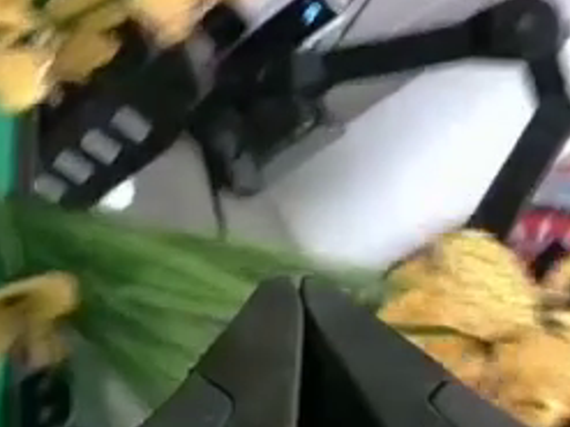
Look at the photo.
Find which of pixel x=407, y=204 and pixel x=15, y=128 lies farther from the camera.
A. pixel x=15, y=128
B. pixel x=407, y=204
B
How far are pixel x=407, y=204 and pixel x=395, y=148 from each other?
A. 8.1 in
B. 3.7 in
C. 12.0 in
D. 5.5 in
A
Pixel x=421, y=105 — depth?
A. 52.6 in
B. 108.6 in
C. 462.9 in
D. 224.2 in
B
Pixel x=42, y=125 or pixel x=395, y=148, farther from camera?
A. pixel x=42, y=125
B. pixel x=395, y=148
B
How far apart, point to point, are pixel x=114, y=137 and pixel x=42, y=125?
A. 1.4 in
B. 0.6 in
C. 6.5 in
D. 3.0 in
D
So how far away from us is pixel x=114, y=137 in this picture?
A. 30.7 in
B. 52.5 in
A
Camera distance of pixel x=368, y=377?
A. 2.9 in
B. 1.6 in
A
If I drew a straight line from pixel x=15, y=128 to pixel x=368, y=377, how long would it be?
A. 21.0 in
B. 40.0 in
A
